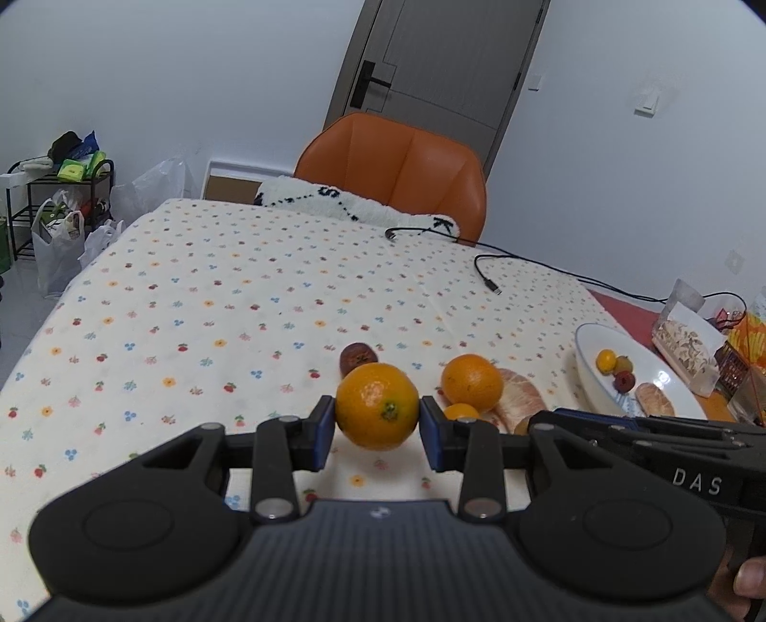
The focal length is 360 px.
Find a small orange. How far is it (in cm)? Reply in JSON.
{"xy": [472, 381], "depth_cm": 21.6}
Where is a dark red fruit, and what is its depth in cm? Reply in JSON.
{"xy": [354, 355], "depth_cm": 22.4}
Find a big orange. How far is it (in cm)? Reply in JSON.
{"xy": [376, 400], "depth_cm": 14.1}
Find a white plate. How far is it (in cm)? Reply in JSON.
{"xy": [591, 338], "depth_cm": 34.3}
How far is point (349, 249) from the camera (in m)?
0.410
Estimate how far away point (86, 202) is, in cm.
114.8
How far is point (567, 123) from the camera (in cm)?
118.6
